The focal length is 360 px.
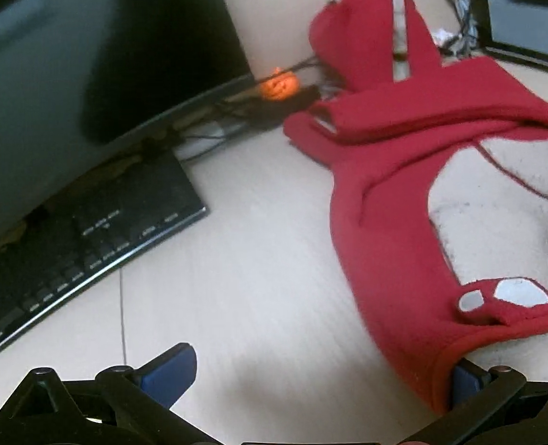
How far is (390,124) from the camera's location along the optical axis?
1.061 feet

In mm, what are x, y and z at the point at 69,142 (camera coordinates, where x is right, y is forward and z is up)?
(-248, 376, 102)

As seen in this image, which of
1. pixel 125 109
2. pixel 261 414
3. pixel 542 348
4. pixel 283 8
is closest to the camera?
pixel 542 348

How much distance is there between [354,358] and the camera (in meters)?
0.198

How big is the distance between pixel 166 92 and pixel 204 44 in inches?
2.88

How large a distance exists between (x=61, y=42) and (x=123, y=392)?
1.335 feet

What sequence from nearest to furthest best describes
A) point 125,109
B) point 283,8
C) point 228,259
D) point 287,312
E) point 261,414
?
point 261,414
point 287,312
point 228,259
point 125,109
point 283,8

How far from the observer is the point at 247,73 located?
0.420 m

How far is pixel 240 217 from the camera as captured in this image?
1.184 ft

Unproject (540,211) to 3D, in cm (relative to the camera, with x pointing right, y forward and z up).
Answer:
(21.1, 23.1, 1.5)

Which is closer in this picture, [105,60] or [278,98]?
[105,60]

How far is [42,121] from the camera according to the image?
349 mm

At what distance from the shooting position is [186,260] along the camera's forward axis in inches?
13.00

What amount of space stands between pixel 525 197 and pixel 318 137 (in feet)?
0.725

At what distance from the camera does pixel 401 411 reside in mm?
161

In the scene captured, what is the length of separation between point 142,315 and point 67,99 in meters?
0.269

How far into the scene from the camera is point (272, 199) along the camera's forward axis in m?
0.369

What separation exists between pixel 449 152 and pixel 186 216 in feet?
0.901

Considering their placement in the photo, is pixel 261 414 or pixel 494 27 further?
pixel 494 27

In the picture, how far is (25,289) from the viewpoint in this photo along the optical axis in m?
0.336

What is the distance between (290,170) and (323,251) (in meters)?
0.153

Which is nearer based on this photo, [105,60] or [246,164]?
[105,60]

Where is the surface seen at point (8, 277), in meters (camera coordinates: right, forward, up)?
(-0.333, 0.352, -0.055)
